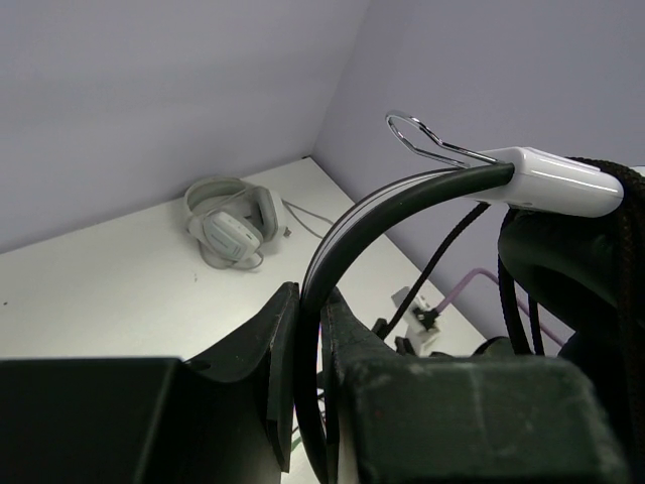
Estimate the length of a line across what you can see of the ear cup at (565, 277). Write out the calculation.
True size: about 3.8 cm
Endpoints: (513, 276), (618, 279)
Apparent size = sqrt((618 - 513)^2 + (279 - 276)^2) = 105 px
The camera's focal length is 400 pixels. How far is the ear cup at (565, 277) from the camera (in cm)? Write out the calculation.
Depth = focal length * true size / apparent size = 400 * 3.8 / 105 = 14.5 cm
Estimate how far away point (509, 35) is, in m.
0.640
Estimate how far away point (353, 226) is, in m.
0.119
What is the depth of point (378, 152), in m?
0.916
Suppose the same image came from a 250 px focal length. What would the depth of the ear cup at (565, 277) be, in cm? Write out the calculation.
Depth = focal length * true size / apparent size = 250 * 3.8 / 105 = 9.0 cm
